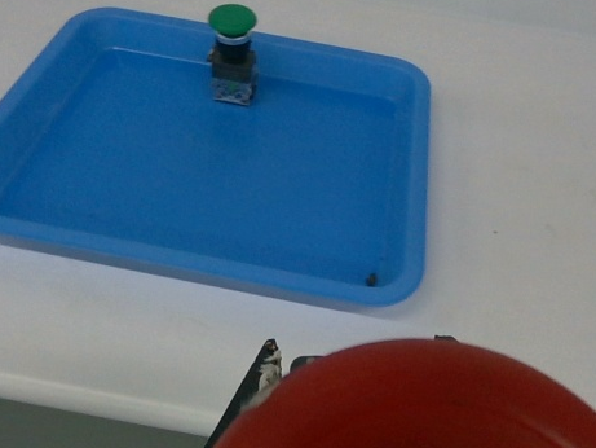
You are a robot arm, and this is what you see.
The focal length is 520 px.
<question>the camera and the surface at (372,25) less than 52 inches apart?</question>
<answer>yes</answer>
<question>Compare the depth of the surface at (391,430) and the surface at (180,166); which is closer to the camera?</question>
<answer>the surface at (391,430)</answer>
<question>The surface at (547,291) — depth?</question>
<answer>about 14.6 inches</answer>
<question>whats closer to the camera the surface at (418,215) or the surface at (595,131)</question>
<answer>the surface at (418,215)</answer>
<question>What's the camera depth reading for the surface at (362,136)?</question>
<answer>about 18.0 inches</answer>
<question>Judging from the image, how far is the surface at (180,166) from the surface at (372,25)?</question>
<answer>about 11.5 inches</answer>
